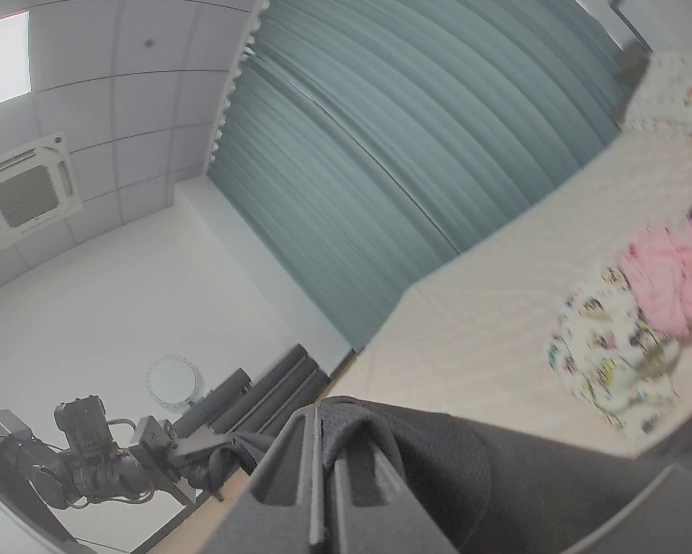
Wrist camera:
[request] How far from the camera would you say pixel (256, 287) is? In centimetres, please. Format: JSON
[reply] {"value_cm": 256.8}
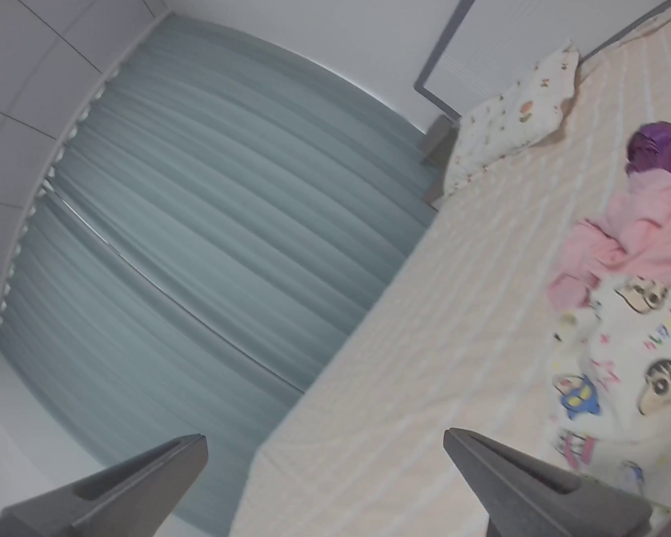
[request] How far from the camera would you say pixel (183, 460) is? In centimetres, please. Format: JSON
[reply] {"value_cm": 6.2}
